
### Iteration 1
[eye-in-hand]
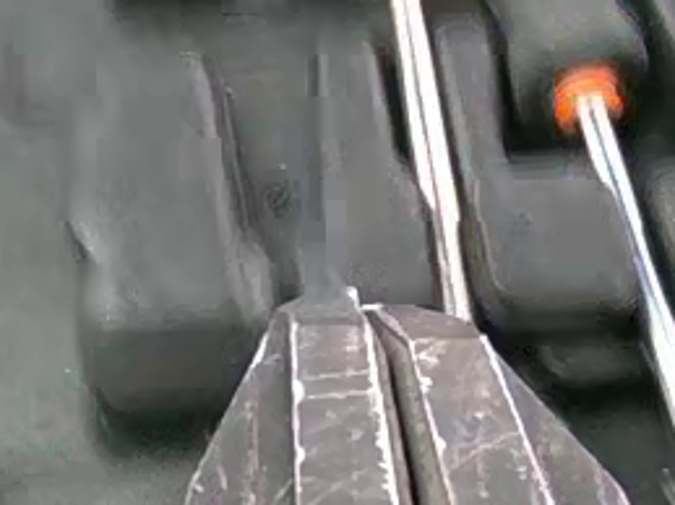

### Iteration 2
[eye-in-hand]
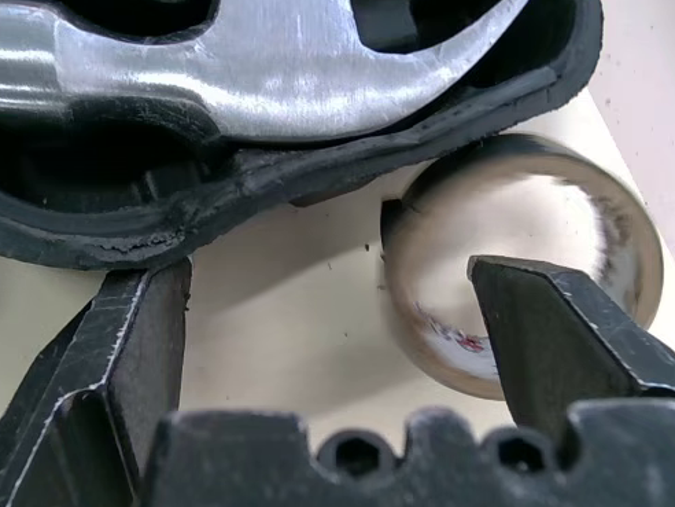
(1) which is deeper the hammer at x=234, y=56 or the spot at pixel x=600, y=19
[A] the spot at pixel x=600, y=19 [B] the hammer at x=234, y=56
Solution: A
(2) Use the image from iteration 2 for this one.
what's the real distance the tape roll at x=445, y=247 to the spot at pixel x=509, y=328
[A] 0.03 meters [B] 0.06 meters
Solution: A
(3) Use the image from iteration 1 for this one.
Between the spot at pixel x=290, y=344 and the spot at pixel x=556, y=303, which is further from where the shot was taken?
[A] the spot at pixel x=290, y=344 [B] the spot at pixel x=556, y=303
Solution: B
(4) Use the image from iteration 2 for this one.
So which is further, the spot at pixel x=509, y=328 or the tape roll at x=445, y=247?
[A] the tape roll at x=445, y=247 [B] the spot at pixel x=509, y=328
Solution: A
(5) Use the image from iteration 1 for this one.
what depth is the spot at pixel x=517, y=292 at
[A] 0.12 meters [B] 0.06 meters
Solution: A
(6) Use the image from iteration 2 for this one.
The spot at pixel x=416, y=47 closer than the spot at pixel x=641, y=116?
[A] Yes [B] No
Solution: A
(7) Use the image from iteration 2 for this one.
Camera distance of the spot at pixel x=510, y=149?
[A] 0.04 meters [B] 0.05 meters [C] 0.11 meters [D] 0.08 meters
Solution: C
